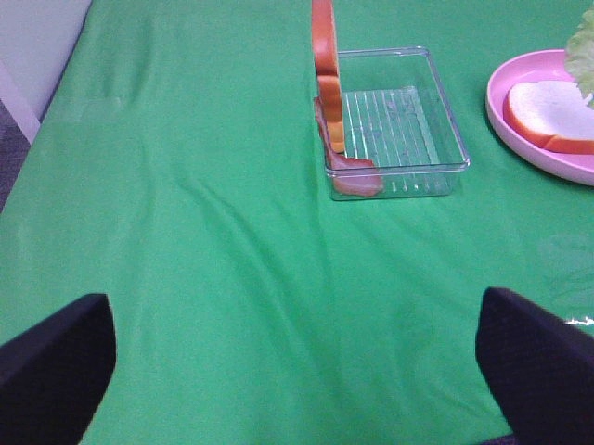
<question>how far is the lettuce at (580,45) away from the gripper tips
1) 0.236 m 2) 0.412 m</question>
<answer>2</answer>
